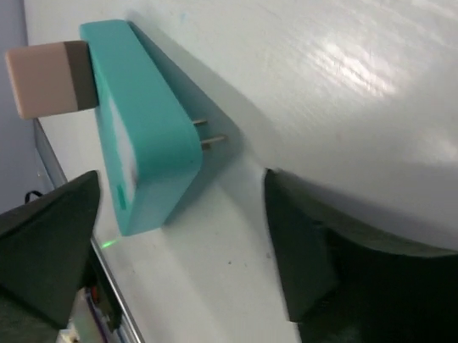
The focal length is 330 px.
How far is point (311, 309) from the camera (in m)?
0.087
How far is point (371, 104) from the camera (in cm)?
10.3
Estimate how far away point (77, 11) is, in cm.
30.7
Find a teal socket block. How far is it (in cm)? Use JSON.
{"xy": [151, 147], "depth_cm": 14.1}
